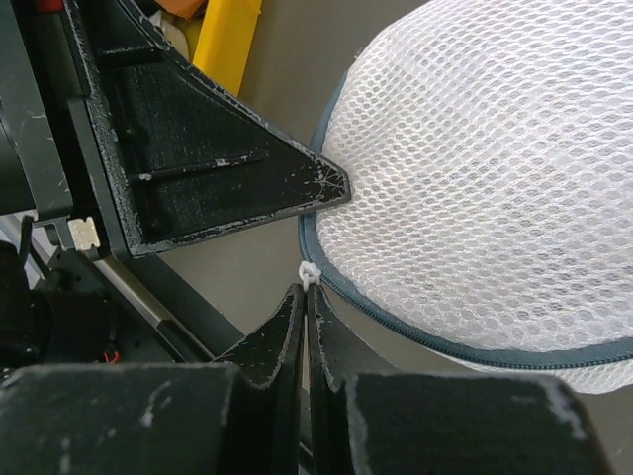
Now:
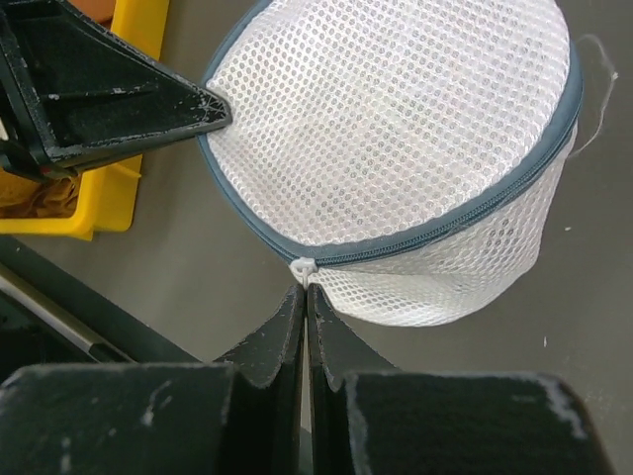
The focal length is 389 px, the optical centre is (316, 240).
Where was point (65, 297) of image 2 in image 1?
[137, 265]
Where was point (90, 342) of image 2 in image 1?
[159, 318]
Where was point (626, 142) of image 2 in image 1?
out of view
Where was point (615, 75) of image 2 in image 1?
out of view
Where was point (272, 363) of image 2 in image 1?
on the gripper
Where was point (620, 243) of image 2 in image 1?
out of view
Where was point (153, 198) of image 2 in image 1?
hidden
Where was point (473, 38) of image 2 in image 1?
out of view
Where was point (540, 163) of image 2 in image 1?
out of view
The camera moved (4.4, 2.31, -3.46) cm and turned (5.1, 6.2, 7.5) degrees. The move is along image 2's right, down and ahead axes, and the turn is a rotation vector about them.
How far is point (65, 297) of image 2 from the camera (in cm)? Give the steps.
Same point in image 1: (137, 265)
Lens distortion: small
Corrected for the turn = (137, 265) rotated by (-5.1, -6.2, -7.5) degrees = (88, 330)
Shift in y = 330 - 297 = 33 px
Pixels from centre = 330 - 240 = 90 px
Depth = (focal length · move down - pixels from centre · move ahead) / shift = (389 · 2.31 - 90 · (-3.46)) / 33 = (898.59 - (-311.4)) / 33 = 1209.99 / 33 = 36.7 cm
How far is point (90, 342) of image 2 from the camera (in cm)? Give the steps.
Same point in image 1: (159, 318)
Lens distortion: small
Corrected for the turn = (159, 318) rotated by (-5.1, -6.2, -7.5) degrees = (118, 384)
Shift in y = 384 - 342 = 42 px
Pixels from centre = 384 - 240 = 144 px
Depth = (focal length · move down - pixels from centre · move ahead) / shift = (389 · 2.31 - 144 · (-3.46)) / 42 = (898.59 - (-498.24)) / 42 = 1396.83 / 42 = 33.3 cm
